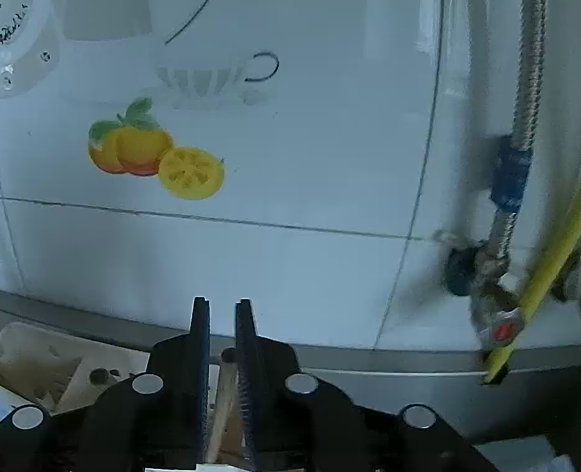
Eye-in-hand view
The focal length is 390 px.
**Question:** How far away does the holder at (30, 352) sit from the point where this was shot?
**Answer:** around 0.241 m

**Question:** How far away does the spot at pixel (94, 216) sit from the point where this was shot?
**Answer:** around 0.266 m

**Question:** How far away does the spot at pixel (419, 206) sit from the point where this was shot?
**Answer:** around 0.256 m

**Question:** How far away does the spot at pixel (56, 9) sit from the point where this was shot?
**Answer:** around 0.190 m

**Question:** How far away does the spot at pixel (514, 138) sit from the point where this was shot?
**Answer:** around 0.197 m

